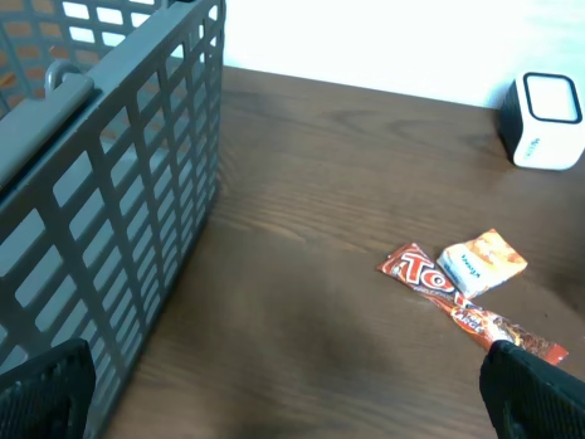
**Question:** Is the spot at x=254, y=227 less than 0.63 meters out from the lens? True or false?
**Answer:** true

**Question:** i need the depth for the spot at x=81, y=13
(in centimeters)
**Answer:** 38.7

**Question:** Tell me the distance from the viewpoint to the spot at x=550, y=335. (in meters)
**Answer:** 0.400

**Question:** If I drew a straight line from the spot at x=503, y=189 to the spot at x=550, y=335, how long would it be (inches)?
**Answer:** 8.0

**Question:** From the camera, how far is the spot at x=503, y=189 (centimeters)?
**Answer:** 53.1

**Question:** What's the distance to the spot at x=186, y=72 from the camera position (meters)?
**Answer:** 0.258

